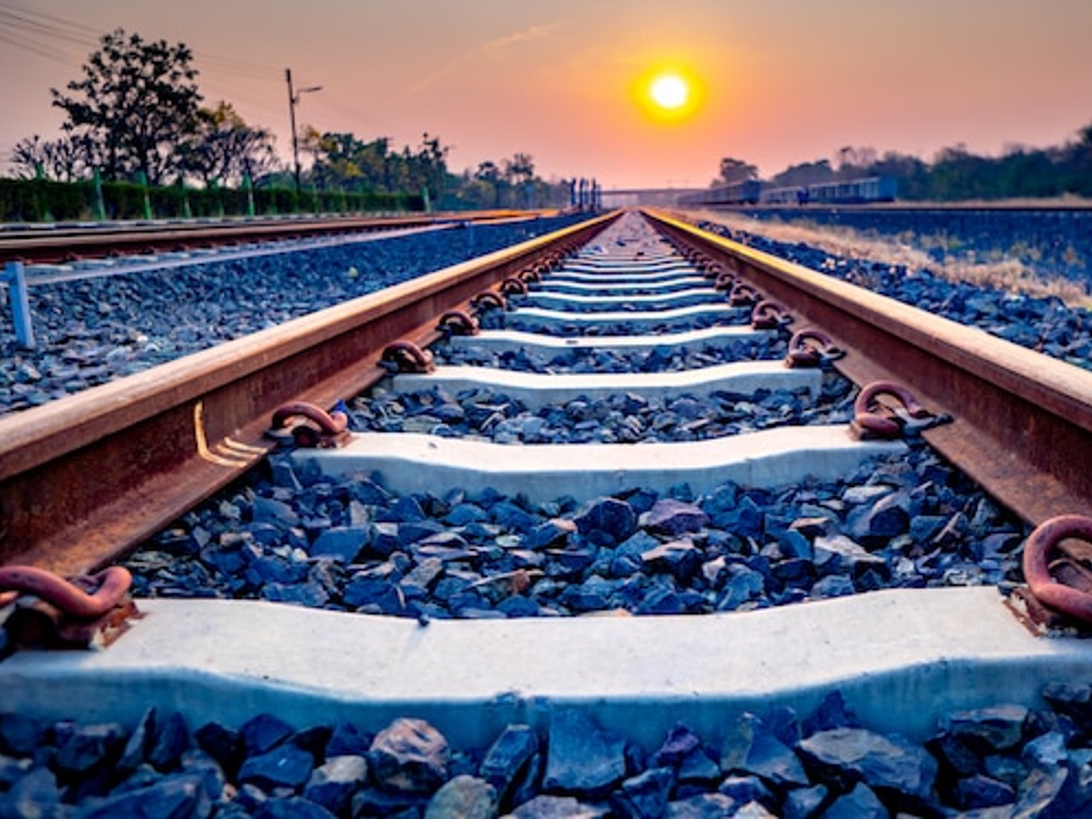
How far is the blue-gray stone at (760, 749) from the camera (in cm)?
135.4
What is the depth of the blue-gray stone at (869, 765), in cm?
133.3
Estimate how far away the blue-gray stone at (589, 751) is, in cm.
134.2
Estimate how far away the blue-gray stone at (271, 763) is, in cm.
132.8
